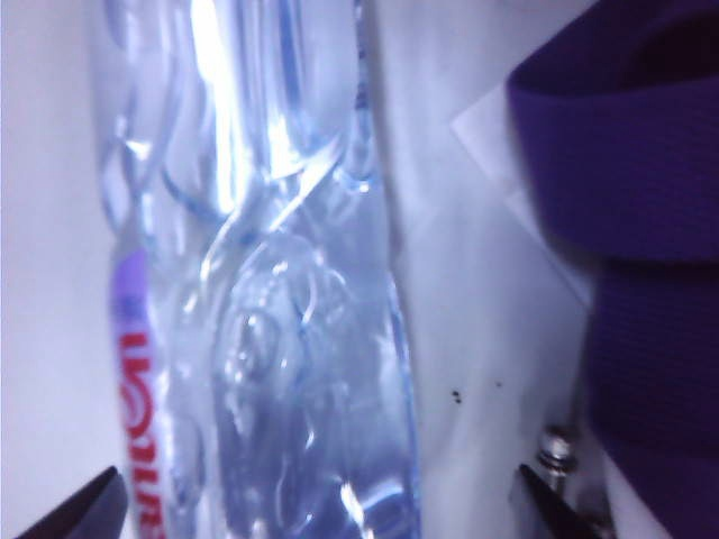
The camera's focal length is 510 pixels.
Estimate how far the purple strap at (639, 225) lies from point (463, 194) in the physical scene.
47 millimeters.
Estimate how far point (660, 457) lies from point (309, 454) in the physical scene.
82 millimeters.
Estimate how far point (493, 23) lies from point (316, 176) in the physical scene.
62 millimeters.
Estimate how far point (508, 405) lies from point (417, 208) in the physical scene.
57 millimeters.
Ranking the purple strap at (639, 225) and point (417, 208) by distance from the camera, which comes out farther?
Point (417, 208).
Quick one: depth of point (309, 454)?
136 millimeters.
